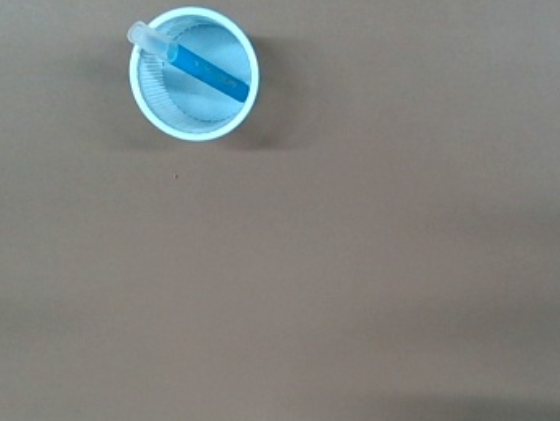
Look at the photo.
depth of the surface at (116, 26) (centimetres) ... 54
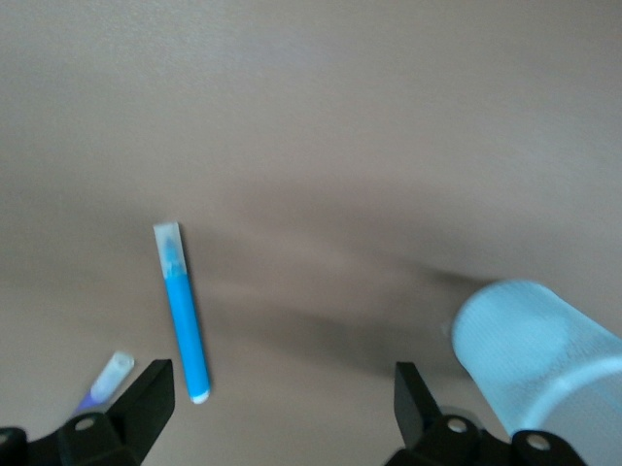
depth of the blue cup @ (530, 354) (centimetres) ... 19
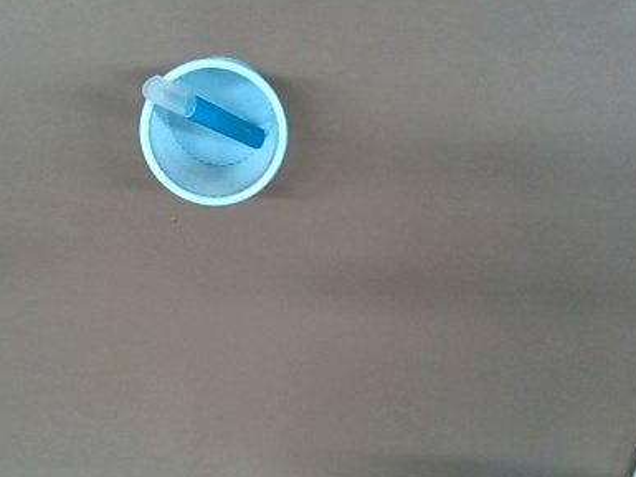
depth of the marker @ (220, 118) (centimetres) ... 42
